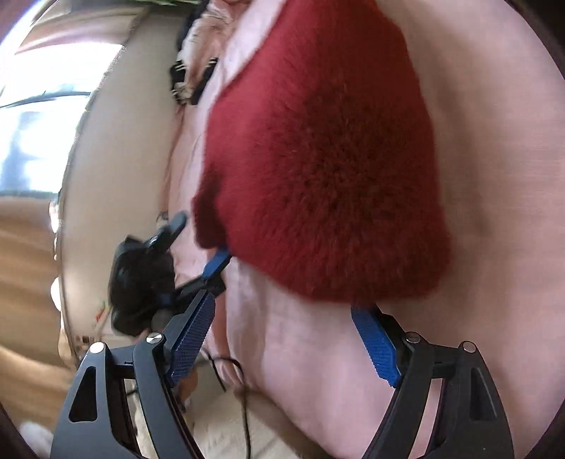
Q: Guess how far pixel (128, 224) is from the lens. (in centimetres)
A: 79.5 cm
Q: Depth-wise, pixel (277, 383) or pixel (457, 273): which comes first?
A: Pixel (457, 273)
Q: Distance of pixel (287, 331) from the lens, in centimetres?
A: 25.3 cm
